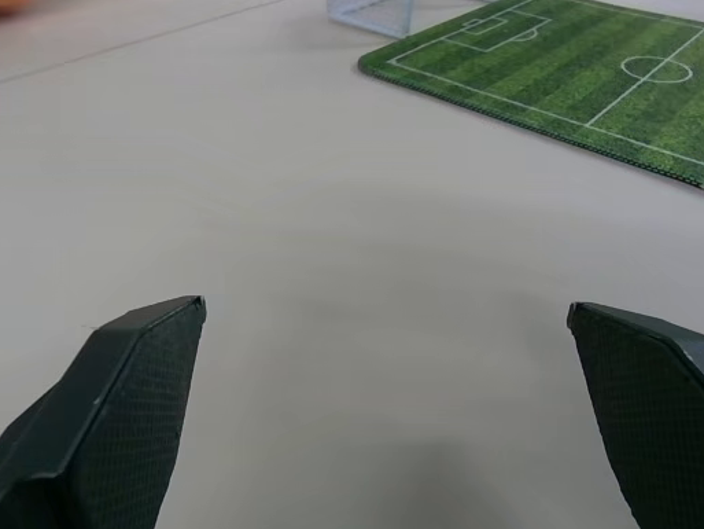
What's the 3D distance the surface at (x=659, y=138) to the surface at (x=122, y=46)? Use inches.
It comes to 10.3 in.
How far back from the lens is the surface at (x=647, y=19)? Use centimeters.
Roughly 32.6 cm.
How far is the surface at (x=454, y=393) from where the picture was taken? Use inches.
About 4.5 in.
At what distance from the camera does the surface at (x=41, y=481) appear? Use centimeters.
Estimated at 5.4 cm.
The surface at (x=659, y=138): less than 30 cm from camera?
yes
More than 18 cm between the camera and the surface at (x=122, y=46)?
yes
